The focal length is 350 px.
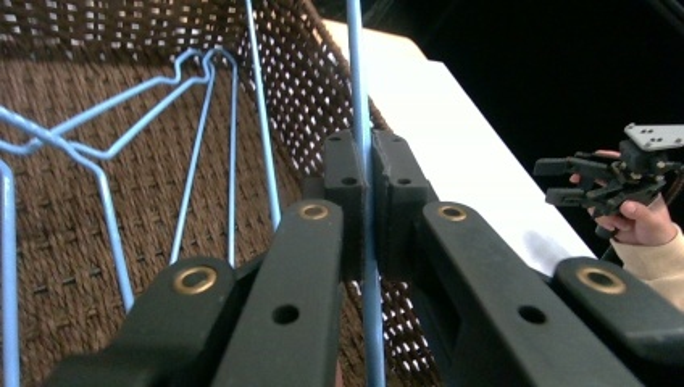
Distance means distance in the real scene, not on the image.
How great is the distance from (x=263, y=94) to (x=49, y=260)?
0.221 meters

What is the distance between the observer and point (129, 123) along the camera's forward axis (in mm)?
270

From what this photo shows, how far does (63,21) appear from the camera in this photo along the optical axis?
0.847ft

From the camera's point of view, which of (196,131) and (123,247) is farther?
(196,131)

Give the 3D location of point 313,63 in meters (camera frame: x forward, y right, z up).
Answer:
(0.290, -0.023, 0.108)

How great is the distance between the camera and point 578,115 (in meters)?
1.139

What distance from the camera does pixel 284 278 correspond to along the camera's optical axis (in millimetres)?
61

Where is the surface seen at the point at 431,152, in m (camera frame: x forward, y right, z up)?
(0.520, 0.133, 0.061)

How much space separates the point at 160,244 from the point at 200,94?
0.157 m

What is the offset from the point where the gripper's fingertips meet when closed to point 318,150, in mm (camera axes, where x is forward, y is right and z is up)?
(198, -25, 33)

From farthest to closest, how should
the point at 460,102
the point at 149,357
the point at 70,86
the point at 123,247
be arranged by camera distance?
the point at 460,102, the point at 70,86, the point at 123,247, the point at 149,357

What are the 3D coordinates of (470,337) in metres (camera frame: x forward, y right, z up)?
(0.060, 0.022, -0.025)

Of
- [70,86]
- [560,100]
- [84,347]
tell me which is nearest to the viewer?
[84,347]

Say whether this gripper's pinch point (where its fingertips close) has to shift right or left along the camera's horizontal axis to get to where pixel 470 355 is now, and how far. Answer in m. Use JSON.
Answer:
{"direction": "right", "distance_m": 0.017}

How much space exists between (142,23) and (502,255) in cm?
33.6

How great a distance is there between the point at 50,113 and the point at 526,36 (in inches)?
57.12

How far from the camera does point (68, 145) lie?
0.169 metres

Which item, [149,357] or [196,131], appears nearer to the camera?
[149,357]

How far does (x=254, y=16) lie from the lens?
1.093ft

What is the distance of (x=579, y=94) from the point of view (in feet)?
3.740

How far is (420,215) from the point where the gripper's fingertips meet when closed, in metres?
0.029

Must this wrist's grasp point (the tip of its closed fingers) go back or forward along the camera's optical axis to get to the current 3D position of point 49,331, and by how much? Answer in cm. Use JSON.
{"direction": "forward", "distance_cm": 7.4}

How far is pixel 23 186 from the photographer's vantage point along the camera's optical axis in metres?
0.209

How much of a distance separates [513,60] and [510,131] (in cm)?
26.7

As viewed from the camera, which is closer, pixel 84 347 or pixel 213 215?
pixel 84 347

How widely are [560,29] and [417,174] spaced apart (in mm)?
1431

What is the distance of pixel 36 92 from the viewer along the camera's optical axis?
243mm
